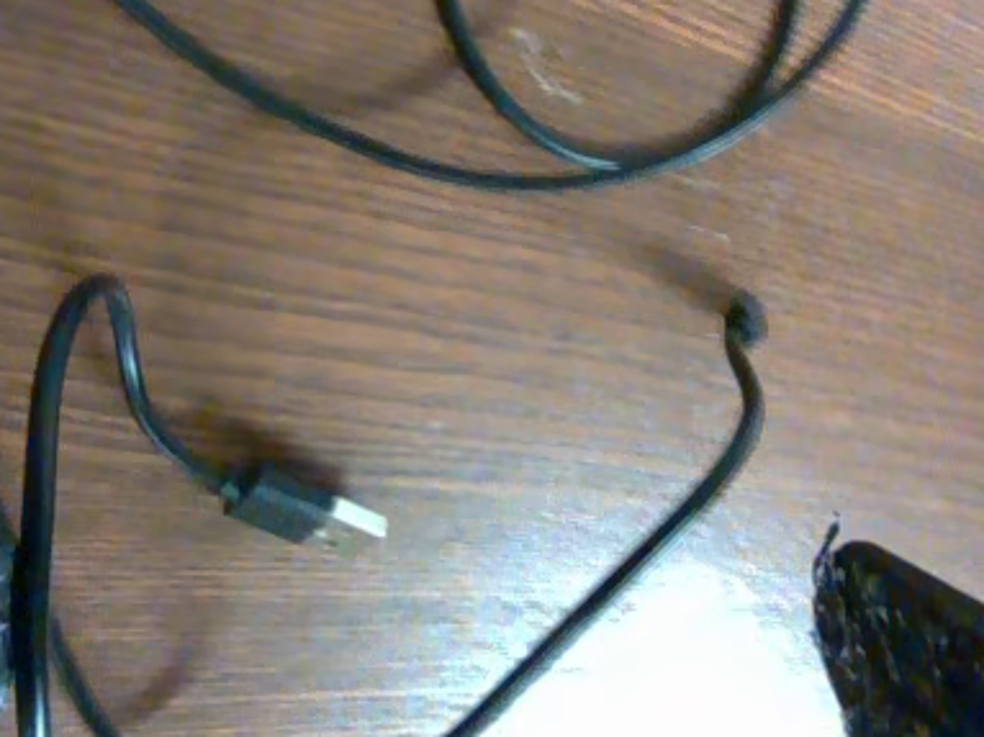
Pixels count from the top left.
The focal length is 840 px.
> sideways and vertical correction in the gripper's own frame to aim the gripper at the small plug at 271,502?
3.1 cm left / 3.5 cm down.
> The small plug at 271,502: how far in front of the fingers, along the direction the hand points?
5.3 cm.
